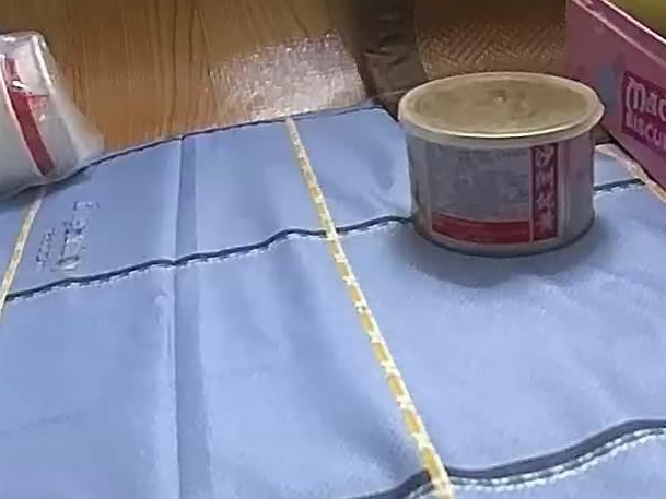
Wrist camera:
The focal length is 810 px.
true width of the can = 3.0 inches
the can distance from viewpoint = 12.0 inches
